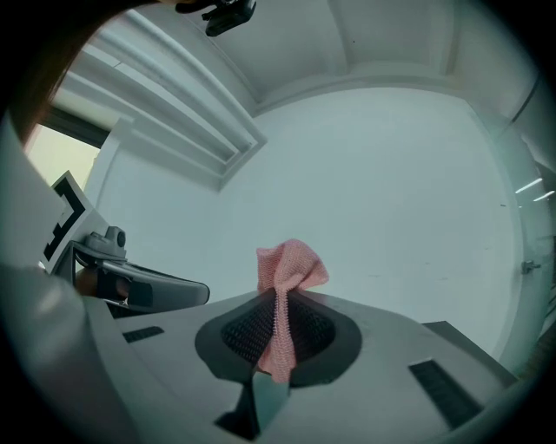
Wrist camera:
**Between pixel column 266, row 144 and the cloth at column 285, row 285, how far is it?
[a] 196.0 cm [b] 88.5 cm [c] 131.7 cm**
c

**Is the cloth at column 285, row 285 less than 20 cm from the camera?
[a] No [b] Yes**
b

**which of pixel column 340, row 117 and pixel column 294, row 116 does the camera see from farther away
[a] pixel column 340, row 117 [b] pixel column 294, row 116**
b

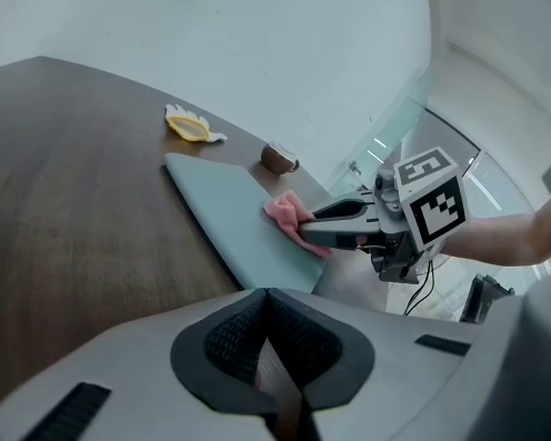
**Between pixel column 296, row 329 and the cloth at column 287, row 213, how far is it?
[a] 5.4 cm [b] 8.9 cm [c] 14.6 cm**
c

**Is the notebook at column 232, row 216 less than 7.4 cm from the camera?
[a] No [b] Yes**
a

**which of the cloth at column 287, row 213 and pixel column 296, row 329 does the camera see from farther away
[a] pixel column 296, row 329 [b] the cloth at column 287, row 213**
b

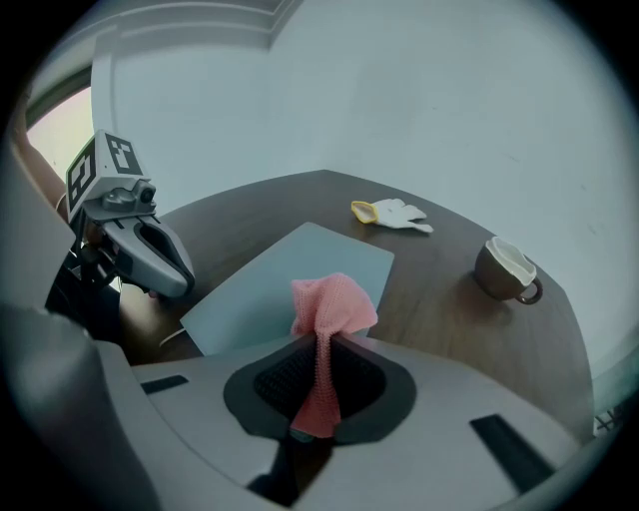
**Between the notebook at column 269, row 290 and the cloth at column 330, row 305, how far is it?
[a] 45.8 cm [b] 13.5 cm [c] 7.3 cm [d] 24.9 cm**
c

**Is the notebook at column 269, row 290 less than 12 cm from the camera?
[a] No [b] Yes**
a

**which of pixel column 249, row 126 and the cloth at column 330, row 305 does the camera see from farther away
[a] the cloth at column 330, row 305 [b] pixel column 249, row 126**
b

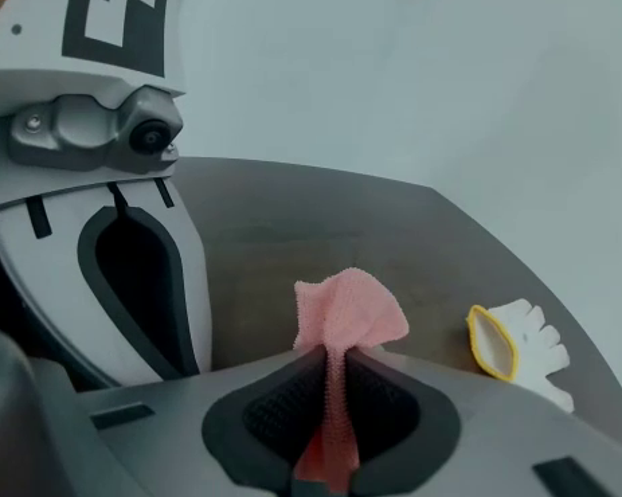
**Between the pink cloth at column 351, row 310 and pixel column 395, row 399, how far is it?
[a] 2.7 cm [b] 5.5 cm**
b

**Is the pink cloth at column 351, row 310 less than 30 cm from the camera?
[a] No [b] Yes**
b

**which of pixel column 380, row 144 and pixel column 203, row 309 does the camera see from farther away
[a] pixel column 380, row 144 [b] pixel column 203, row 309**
a

